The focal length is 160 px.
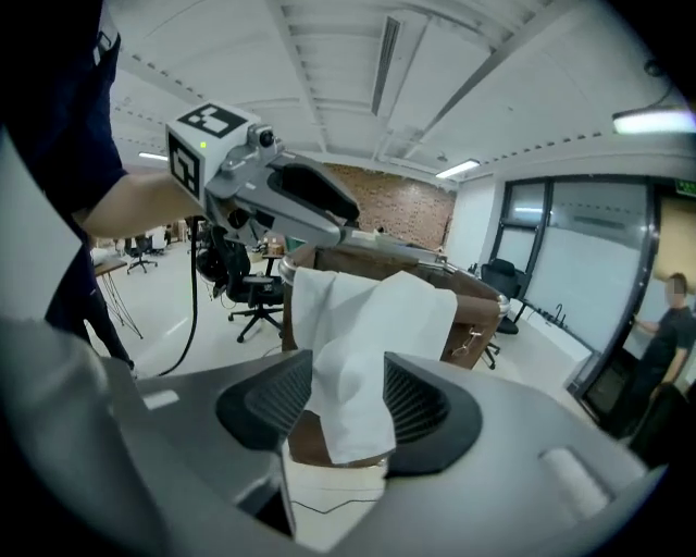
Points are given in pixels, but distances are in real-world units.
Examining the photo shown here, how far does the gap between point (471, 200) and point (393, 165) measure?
6.506 feet

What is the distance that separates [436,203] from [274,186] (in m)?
4.589

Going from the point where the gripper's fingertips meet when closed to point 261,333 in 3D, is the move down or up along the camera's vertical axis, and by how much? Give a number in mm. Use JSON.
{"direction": "down", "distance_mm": 534}

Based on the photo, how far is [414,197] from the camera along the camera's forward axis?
370.9 centimetres

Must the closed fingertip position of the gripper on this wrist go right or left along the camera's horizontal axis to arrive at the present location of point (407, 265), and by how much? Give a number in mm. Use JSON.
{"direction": "right", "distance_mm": 181}

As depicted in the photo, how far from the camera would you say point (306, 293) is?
0.654ft

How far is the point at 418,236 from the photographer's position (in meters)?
3.956

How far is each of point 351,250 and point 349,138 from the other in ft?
11.603

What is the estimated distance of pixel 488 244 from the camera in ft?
8.759

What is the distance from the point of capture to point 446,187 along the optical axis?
354.3cm

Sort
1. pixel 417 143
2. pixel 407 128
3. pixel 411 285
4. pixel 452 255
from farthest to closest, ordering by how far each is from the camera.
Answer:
pixel 452 255, pixel 417 143, pixel 407 128, pixel 411 285

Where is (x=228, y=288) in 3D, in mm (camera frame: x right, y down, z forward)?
(-1011, 136, 1195)

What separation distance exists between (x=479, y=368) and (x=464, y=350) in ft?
6.076

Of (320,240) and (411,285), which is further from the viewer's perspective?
(411,285)

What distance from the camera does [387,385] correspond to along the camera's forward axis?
88mm

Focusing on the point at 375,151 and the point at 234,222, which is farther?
the point at 375,151

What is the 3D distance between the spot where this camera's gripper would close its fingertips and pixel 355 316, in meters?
0.085

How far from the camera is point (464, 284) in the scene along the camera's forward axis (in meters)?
0.374

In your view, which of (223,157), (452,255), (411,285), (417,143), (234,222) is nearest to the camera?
(223,157)

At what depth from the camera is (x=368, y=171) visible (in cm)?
354.0

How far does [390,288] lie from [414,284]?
35mm

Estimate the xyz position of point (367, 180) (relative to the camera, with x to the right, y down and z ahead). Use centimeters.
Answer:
(42.3, -221.5, 360.2)

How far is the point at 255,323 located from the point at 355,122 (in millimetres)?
3310

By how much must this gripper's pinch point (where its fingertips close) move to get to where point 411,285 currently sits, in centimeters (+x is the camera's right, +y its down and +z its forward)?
(8.8, -3.6, 10.0)

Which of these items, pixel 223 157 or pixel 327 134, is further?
pixel 327 134

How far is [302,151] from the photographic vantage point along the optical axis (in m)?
3.359

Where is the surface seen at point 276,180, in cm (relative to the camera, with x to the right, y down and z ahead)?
(-7.5, -9.6, 14.9)
